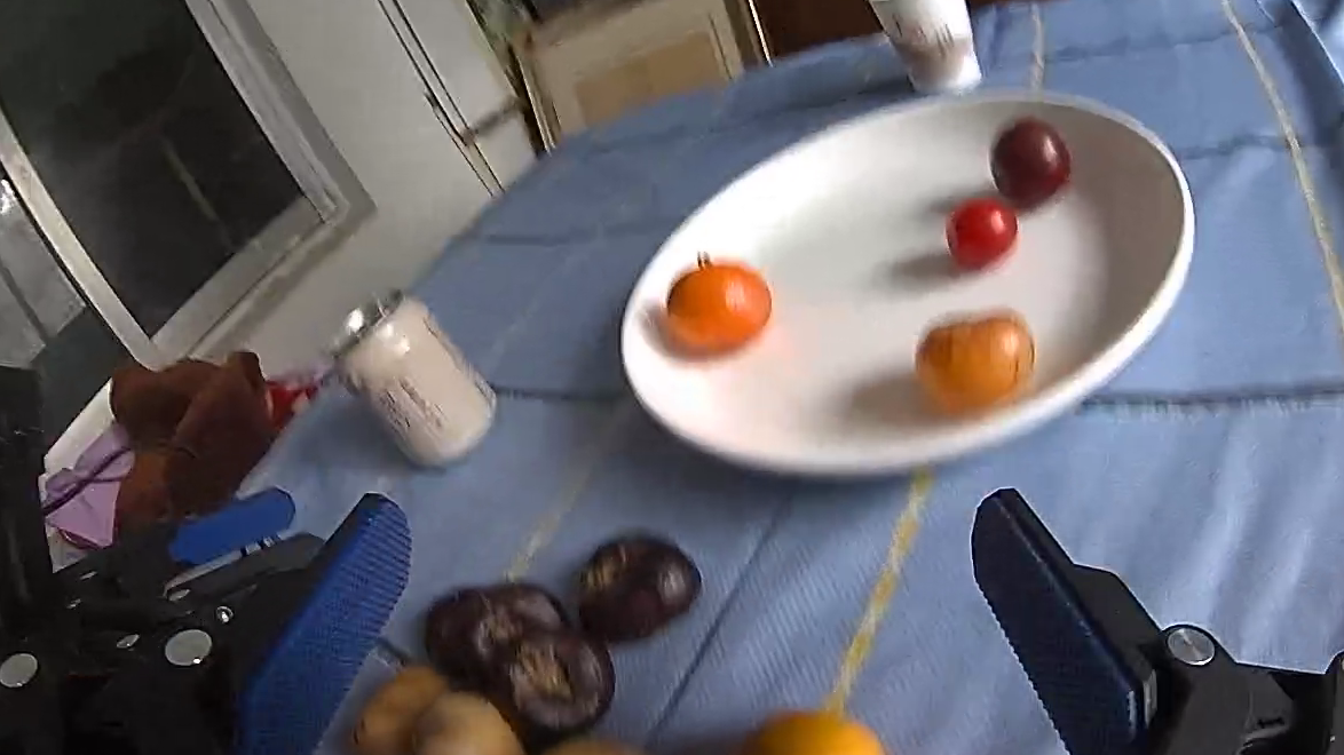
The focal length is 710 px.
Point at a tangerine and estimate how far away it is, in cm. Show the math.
Location: (719, 306)
Opposite edges: (668, 292), (763, 332)
Size in pixels = √((763 − 668)² + (332 − 292)²) = 103 px
Actual size ≈ 4.6 cm
Distance = focal length × actual size ÷ size in pixels = 710 × 4.6 ÷ 103 = 31.7 cm
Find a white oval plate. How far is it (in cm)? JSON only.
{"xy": [1137, 163], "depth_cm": 26.0}
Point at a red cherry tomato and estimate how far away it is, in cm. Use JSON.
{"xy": [982, 231], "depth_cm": 27.6}
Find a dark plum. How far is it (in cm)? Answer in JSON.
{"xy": [1030, 163], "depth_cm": 28.7}
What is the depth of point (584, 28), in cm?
152.8
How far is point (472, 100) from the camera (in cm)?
163.4
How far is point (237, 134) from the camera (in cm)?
126.5
